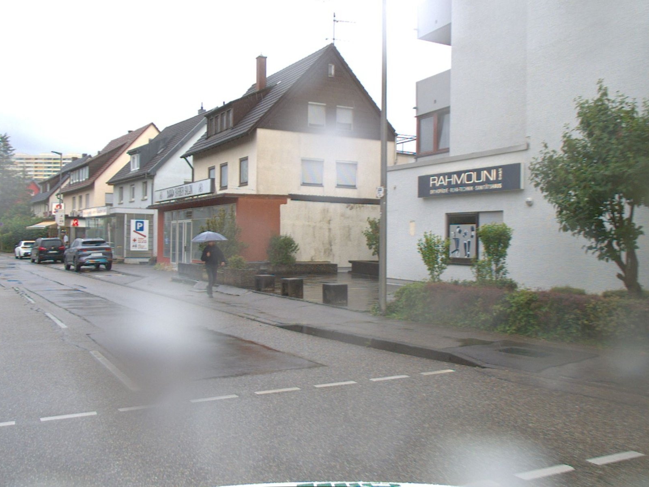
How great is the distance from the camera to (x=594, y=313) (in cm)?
929

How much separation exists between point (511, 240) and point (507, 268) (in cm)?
64

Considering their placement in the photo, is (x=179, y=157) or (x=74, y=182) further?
(x=74, y=182)

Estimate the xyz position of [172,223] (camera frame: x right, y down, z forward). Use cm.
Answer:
(-817, -106, 3512)

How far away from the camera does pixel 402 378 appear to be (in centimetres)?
749

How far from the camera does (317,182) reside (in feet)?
104

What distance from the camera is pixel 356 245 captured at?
29225mm

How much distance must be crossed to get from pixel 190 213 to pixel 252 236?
22.4 ft

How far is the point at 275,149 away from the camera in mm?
30626

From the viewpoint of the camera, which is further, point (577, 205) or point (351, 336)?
point (577, 205)

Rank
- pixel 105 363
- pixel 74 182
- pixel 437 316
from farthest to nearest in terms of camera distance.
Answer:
pixel 74 182, pixel 437 316, pixel 105 363

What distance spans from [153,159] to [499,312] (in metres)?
41.5

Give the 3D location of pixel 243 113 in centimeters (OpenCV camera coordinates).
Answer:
(-410, -630, 3334)

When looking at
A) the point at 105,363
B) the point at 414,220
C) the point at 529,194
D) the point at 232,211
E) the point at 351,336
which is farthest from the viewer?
the point at 232,211

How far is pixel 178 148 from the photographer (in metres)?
45.8

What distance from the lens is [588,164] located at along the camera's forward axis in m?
11.7

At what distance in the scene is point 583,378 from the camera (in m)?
7.30

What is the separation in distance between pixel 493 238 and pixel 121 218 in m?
39.7

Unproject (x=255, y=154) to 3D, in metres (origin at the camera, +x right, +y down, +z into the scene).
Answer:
(-3.19, -3.93, 30.34)

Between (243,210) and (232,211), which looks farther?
(243,210)

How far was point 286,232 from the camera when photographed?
90.4 feet

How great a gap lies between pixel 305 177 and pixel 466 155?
47.4ft

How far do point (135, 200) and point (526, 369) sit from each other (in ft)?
146
